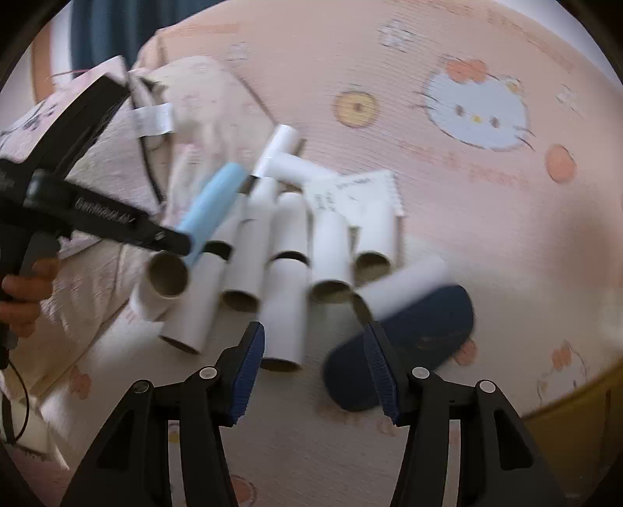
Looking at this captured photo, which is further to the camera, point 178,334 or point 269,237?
point 269,237

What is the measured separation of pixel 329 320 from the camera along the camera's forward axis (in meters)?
0.242

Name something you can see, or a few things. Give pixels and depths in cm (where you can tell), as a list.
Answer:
- navy case (412,335): 18.7 cm
- dark curtain (113,23)

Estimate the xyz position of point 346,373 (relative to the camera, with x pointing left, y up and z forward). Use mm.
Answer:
(-28, -87, 172)

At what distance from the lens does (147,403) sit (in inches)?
2.21

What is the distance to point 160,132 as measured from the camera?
26.4 centimetres

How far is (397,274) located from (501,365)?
163mm

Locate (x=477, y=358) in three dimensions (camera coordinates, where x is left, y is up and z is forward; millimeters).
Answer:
(-175, -101, 190)

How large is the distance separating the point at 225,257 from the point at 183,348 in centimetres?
11.4

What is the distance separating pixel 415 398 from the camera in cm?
6.6

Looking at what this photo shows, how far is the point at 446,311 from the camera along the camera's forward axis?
0.640 ft

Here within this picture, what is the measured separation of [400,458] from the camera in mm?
138

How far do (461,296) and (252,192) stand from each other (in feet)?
0.997

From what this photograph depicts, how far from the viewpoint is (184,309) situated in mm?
213

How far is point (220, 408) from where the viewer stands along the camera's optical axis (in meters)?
0.063

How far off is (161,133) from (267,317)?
30.3 cm

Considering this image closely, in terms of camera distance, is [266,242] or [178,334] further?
[266,242]

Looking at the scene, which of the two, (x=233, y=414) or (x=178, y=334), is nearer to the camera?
(x=233, y=414)
